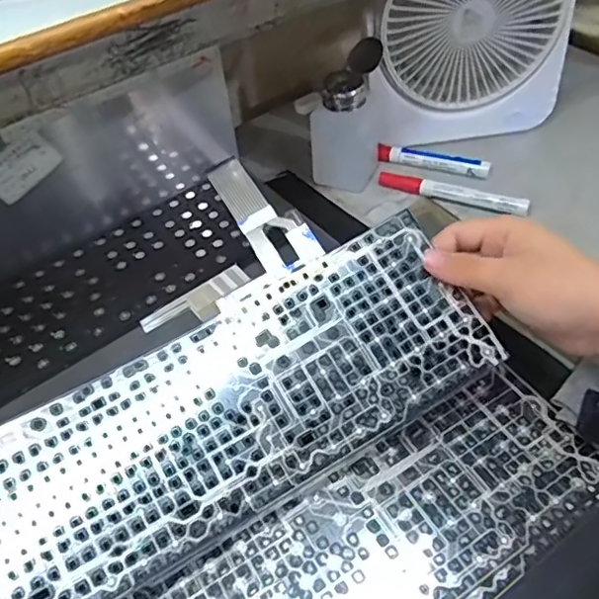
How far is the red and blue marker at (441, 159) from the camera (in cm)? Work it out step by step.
Opposite edges: (377, 151), (490, 171)
Physical size parallel to the image plane: about 11.3 cm
Size in pixels = sqrt((490 - 377)^2 + (171 - 151)^2) = 115 px
Focal length: about 570 px
Distance = focal length * physical size / size in pixels = 570 * 11.3 / 115 = 56.0 cm
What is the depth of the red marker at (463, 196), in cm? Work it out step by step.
Opposite edges: (378, 179), (529, 209)
Physical size parallel to the image plane: about 14.3 cm
Size in pixels = sqrt((529 - 378)^2 + (209 - 179)^2) = 154 px
Distance = focal length * physical size / size in pixels = 570 * 14.3 / 154 = 52.9 cm
